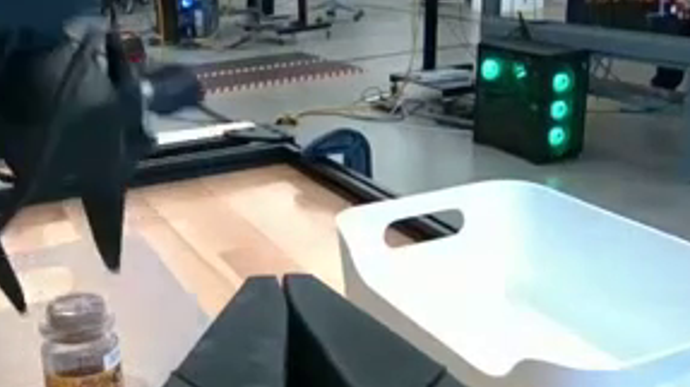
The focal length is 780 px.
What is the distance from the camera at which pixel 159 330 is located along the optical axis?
484mm

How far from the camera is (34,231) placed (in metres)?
0.647

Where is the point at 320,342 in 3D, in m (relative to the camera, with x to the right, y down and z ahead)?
(-0.003, 0.016, 0.085)

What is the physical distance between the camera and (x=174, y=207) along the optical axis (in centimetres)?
70.9

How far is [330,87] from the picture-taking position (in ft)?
13.589

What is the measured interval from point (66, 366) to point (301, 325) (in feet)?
1.068

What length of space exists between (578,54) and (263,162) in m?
2.892

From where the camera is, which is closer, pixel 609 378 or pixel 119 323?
pixel 609 378

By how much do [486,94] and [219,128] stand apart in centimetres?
294.4

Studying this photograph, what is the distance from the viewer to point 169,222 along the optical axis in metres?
0.675

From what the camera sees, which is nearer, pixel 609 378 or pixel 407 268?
pixel 609 378

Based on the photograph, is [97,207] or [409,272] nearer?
[97,207]

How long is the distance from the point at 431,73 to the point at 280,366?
4.394 metres

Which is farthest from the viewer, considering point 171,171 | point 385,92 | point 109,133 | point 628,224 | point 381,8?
point 381,8

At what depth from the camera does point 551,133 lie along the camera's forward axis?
351.4cm

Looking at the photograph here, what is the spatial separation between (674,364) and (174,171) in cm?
55.1

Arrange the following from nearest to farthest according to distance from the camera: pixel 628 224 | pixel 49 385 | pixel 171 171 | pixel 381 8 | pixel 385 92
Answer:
pixel 49 385
pixel 628 224
pixel 171 171
pixel 385 92
pixel 381 8

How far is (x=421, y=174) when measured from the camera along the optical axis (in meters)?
3.391

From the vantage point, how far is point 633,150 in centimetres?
369.4

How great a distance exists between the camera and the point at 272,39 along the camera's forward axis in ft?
16.747

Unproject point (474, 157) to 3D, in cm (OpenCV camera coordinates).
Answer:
(54.9, -16.0, 360.0)

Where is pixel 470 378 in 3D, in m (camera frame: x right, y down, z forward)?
(0.052, 0.080, 0.353)

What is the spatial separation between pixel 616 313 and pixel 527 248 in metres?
0.069
